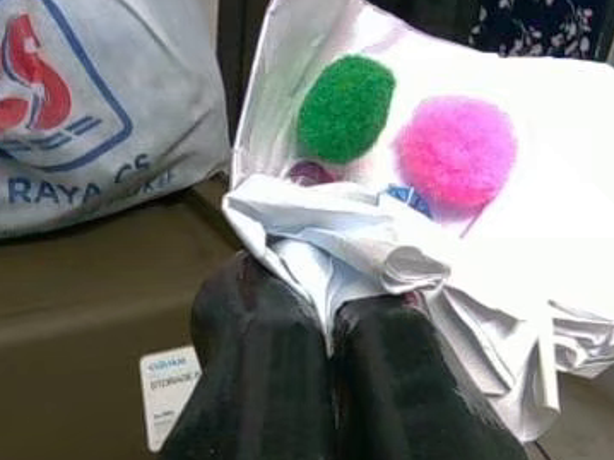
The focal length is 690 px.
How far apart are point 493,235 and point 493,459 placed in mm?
59

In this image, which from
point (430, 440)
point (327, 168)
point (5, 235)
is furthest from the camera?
point (5, 235)

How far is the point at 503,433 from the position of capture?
67mm

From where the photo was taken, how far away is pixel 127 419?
1.101 ft

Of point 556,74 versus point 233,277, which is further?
point 556,74

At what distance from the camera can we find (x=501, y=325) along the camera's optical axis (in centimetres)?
10.1

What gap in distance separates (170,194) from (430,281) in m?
0.41

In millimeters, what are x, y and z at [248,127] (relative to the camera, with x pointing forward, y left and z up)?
(103, 9, 15)

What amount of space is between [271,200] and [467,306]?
1.25 inches

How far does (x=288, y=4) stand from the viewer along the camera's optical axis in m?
0.10

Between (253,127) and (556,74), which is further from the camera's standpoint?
(556,74)

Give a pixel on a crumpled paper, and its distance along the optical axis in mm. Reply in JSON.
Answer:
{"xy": [580, 206], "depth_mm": 124}

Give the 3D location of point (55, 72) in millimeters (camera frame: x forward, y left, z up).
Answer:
(379, 139, 87)

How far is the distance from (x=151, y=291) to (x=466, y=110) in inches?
10.66

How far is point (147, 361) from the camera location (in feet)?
1.11

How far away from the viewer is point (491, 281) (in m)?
0.10

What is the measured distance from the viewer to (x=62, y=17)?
391mm

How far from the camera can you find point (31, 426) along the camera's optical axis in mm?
312
